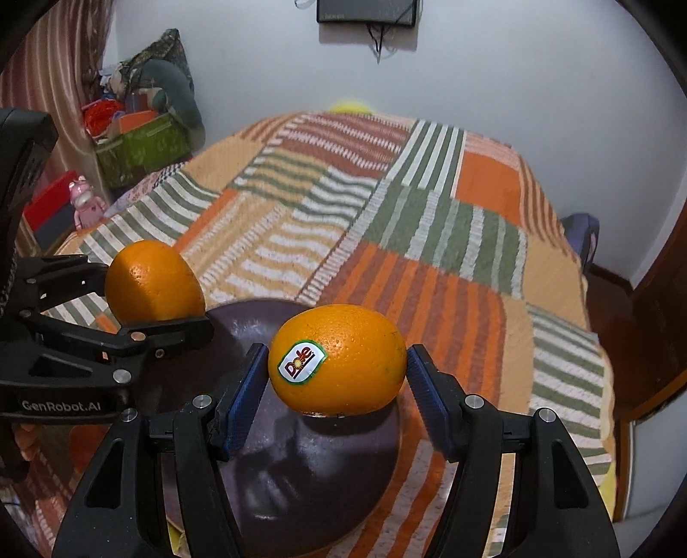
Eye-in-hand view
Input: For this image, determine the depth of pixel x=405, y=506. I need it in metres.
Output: 0.122 m
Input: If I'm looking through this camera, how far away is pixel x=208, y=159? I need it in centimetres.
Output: 36.6 cm
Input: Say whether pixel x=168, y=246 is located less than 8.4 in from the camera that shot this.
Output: yep
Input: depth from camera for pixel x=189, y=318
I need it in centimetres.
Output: 11.8 cm
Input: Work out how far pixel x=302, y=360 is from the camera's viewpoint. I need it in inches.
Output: 3.7 in
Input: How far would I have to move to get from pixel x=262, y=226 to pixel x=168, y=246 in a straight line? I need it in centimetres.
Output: 17.4 cm
